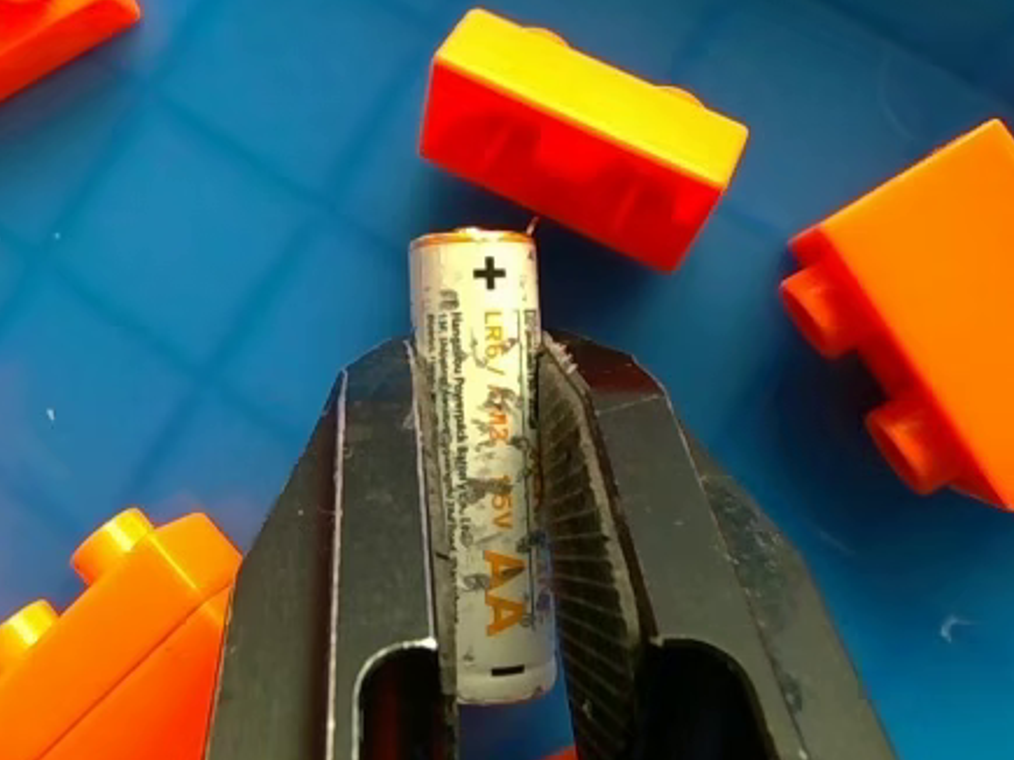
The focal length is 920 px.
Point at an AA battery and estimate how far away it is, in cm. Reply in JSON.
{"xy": [476, 474], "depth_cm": 9.0}
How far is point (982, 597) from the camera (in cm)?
10.0
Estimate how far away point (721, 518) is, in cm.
6.7
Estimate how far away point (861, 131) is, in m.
0.106
